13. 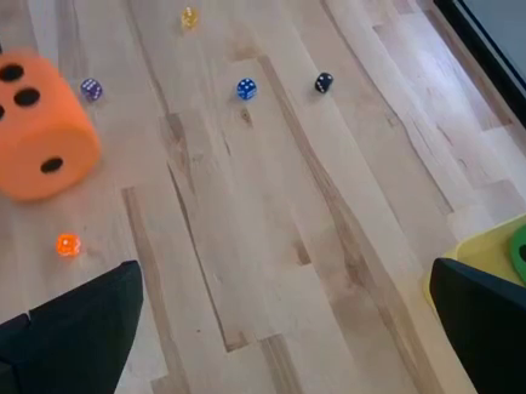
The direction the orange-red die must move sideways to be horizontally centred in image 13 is right.
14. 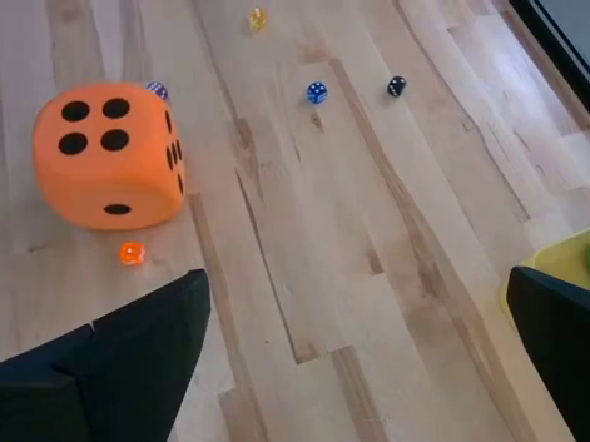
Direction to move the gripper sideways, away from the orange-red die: right.
